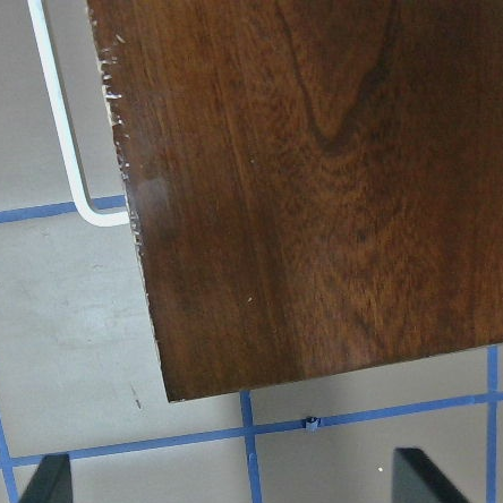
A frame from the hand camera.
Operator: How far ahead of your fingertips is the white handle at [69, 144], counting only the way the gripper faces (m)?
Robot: 0.167 meters.
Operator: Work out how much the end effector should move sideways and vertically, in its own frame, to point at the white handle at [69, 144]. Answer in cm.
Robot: Shift 8.4 centimeters left and 11.7 centimeters up.
